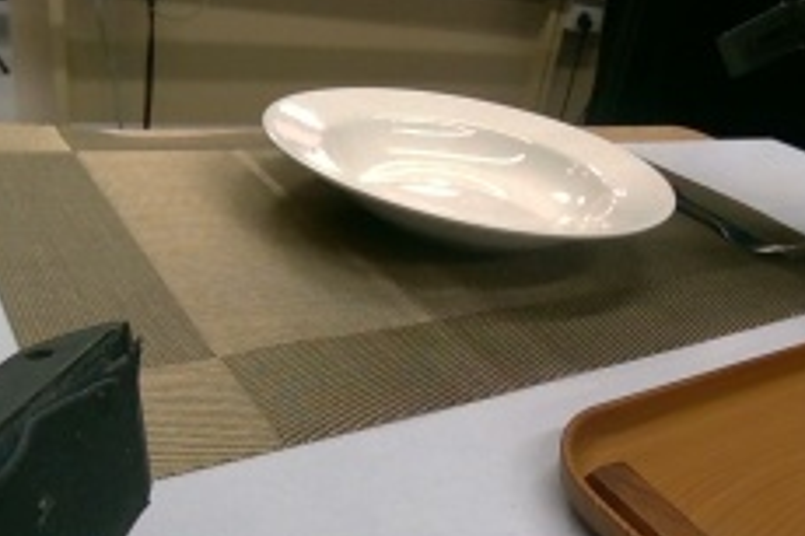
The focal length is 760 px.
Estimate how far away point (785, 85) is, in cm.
134.1
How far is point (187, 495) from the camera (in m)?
0.199
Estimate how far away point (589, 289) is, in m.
0.359
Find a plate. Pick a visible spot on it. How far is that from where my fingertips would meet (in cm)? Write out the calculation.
Where the fingertips would meet: pixel (505, 350), depth ≈ 11.2 cm
Plate: pixel (477, 169), depth ≈ 45.2 cm
Ahead = object depth − fingertip depth = 45.2 − 11.2 = 34.0 cm
Right of the fingertips ≈ 1.4 cm
Down from the fingertips ≈ -10.1 cm
Distance = √(ahead² + right² + down²) = √(34.0² + 1.4² + (-10.1)²) = 35.5 cm
